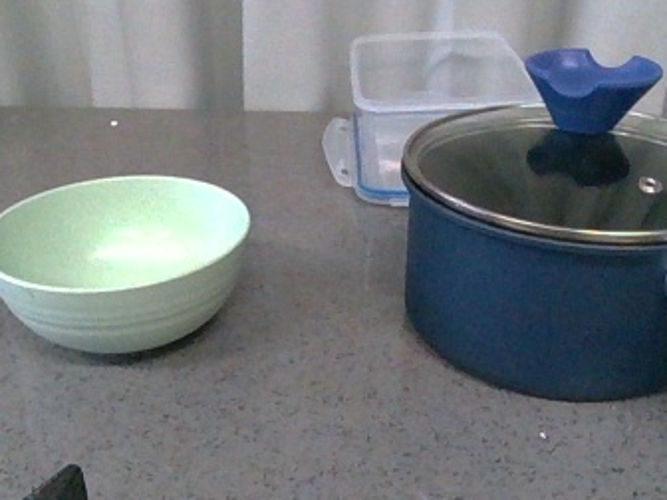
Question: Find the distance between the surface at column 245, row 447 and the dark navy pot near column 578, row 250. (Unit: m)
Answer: Estimated: 0.162 m.

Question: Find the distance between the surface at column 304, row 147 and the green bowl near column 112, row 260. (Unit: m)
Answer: Estimated: 0.256 m.

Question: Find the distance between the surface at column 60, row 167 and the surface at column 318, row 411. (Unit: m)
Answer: Estimated: 0.376 m.

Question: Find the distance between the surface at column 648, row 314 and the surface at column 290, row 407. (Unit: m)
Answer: Estimated: 0.163 m.

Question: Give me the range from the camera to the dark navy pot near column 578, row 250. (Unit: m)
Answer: I'd estimate 0.322 m.

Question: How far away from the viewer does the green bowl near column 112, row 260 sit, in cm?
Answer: 45.8 cm from the camera.

